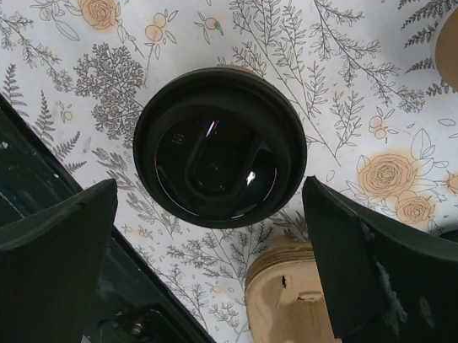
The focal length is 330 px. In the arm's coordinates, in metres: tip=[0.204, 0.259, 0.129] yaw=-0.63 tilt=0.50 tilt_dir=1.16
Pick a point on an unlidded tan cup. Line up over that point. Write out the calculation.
Unlidded tan cup: pixel (457, 39)
Spot straight below the gripper: (213, 174)
Offset right in the picture ≈ 0.127 m
Offset up in the picture ≈ 0.059 m
Picture right, in the arm's axes = (cos(yaw), sin(yaw)) = (cos(-0.63), sin(-0.63)) = (0.808, -0.589)
Picture up, in the arm's axes = (-sin(yaw), cos(yaw)) = (0.589, 0.808)
Move = offset right × picture right + offset up × picture up = 0.127 × (0.808, -0.589) + 0.059 × (0.589, 0.808) = (0.137, -0.027) m
Goal = tip + move = (0.204, 0.259) + (0.137, -0.027) = (0.341, 0.232) m
Length of the move = √(0.137² + (-0.027)²) = 0.140 m
Lined up before moving (within 0.02 m)? 0.140 ≥ 0.02, so no
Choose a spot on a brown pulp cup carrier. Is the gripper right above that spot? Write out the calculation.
Brown pulp cup carrier: pixel (286, 308)
Spot straight below the gripper: (213, 174)
Offset right in the picture ≈ 0.056 m
Offset up in the picture ≈ -0.173 m
Picture right, in the arm's axes = (cos(yaw), sin(yaw)) = (cos(-0.63), sin(-0.63)) = (0.808, -0.589)
Picture up, in the arm's axes = (-sin(yaw), cos(yaw)) = (0.589, 0.808)
Move = offset right × picture right + offset up × picture up = 0.056 × (0.808, -0.589) + (-0.173) × (0.589, 0.808) = (-0.057, -0.173) m
Goal = tip + move = (0.204, 0.259) + (-0.057, -0.173) = (0.147, 0.086) m
Length of the move = √((-0.057)² + (-0.173)²) = 0.182 m
Lined up (within 0.02 m)? 0.182 ≥ 0.02, so no
